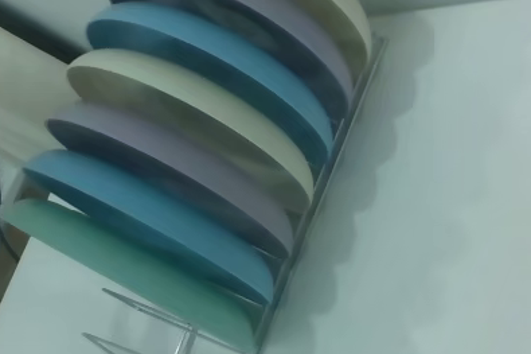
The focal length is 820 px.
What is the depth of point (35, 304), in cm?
93.7
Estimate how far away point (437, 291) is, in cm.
49.6
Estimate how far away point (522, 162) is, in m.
0.488
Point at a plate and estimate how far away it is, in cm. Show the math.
Location: (168, 34)
Edge pixels: (108, 8), (331, 137)
Apparent size = sqrt((331 - 108)^2 + (137 - 8)^2) = 258 px
True size: about 16.6 cm
Distance = focal length * true size / apparent size = 820 * 16.6 / 258 = 52.8 cm
